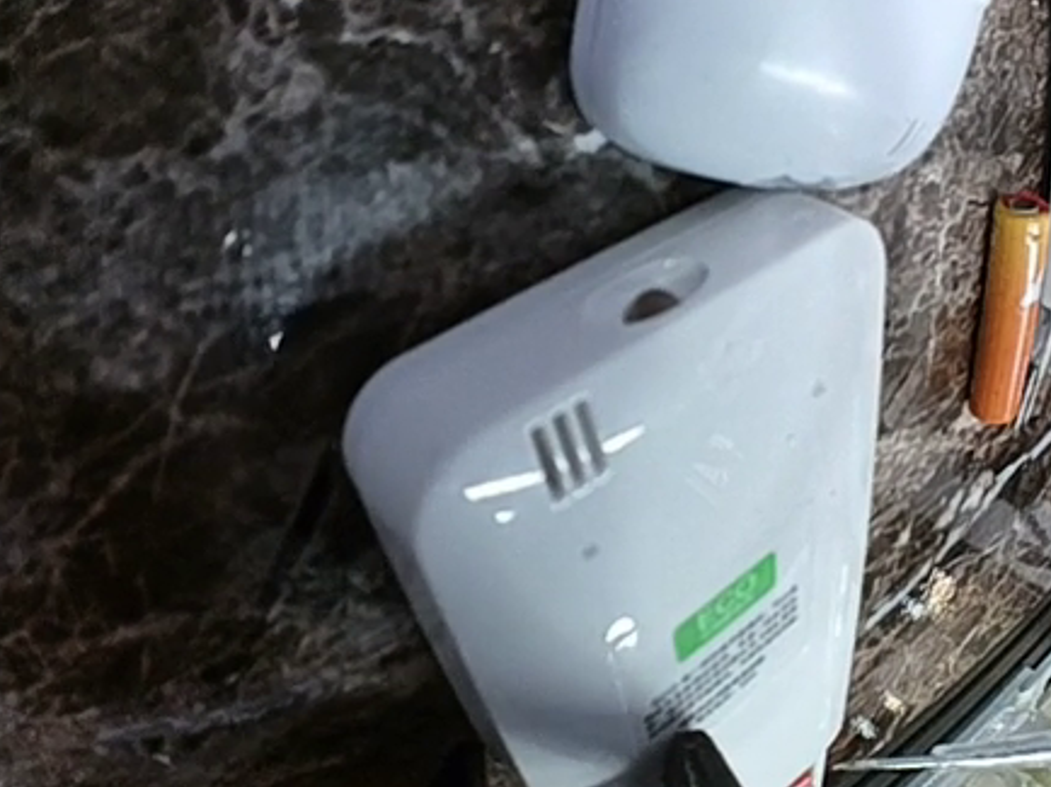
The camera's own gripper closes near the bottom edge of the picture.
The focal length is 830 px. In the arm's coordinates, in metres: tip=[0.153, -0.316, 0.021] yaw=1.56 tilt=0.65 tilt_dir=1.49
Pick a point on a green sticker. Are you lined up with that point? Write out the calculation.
Green sticker: pixel (759, 579)
Spot straight below the gripper: (582, 770)
Gap right in the picture ≈ 0.021 m
Gap up in the picture ≈ 0.024 m
Picture right, in the arm's axes = (cos(yaw), sin(yaw)) = (cos(1.56), sin(1.56)) = (0.011, 1.000)
Picture up, in the arm's axes = (-sin(yaw), cos(yaw)) = (-1.000, 0.011)
Move = gap right × picture right + gap up × picture up = 0.021 × (0.011, 1.000) + 0.024 × (-1.000, 0.011) = (-0.024, 0.021) m
Target = tip + move = (0.153, -0.316) + (-0.024, 0.021) = (0.129, -0.295) m
Length of the move = √((-0.024)² + 0.021²) = 0.032 m
Lined up (within 0.02 m)? 0.032 ≥ 0.02, so no
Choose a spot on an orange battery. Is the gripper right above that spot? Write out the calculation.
Orange battery: pixel (1023, 219)
Spot straight below the gripper: (582, 770)
Gap right in the picture ≈ 0.092 m
Gap up in the picture ≈ 0.051 m
Picture right, in the arm's axes = (cos(yaw), sin(yaw)) = (cos(1.56), sin(1.56)) = (0.011, 1.000)
Picture up, in the arm's axes = (-sin(yaw), cos(yaw)) = (-1.000, 0.011)
Move = gap right × picture right + gap up × picture up = 0.092 × (0.011, 1.000) + 0.051 × (-1.000, 0.011) = (-0.050, 0.093) m
Target = tip + move = (0.153, -0.316) + (-0.050, 0.093) = (0.103, -0.223) m
Length of the move = √((-0.050)² + 0.093²) = 0.106 m
Lined up (within 0.02 m)? 0.106 ≥ 0.02, so no
